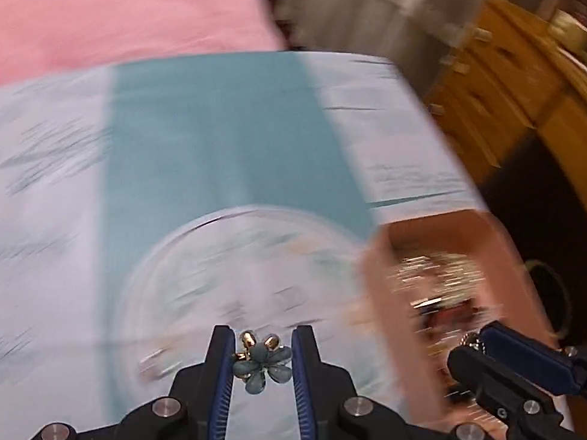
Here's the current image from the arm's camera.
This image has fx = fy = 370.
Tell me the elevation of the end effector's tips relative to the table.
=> 0.114 m.
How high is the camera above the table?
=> 0.242 m.
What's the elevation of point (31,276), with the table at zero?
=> 0.000 m.
